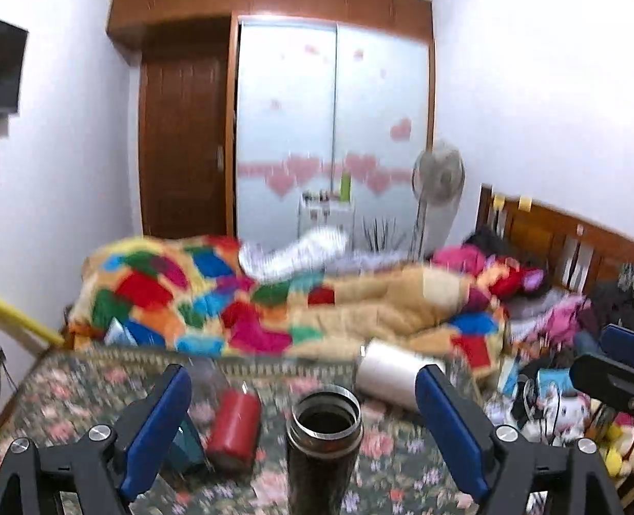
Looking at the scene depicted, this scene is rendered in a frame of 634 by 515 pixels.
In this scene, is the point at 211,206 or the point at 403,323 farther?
the point at 211,206

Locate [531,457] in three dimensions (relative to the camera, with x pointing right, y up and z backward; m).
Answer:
(0.061, -0.053, -0.059)

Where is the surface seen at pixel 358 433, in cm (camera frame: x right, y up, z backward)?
(3.3, -13.2, -21.1)

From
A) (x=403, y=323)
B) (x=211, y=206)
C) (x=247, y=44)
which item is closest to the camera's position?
(x=403, y=323)

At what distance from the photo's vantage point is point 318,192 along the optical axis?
2240mm

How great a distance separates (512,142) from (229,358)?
5.728 feet

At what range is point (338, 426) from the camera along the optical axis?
8.54 inches

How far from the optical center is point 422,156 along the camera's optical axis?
1.827m

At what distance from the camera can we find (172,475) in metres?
0.313

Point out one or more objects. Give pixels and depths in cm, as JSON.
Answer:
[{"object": "patchwork quilt", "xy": [252, 307], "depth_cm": 84.9}]

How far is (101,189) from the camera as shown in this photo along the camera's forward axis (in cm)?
198.5

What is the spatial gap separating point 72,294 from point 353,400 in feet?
6.691

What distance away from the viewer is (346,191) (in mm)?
2070

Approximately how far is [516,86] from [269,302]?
5.628ft

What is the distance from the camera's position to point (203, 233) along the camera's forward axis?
9.302 feet

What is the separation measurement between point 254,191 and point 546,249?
75.09 inches

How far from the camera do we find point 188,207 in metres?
2.742

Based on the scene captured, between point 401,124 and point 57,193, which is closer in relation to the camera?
point 57,193
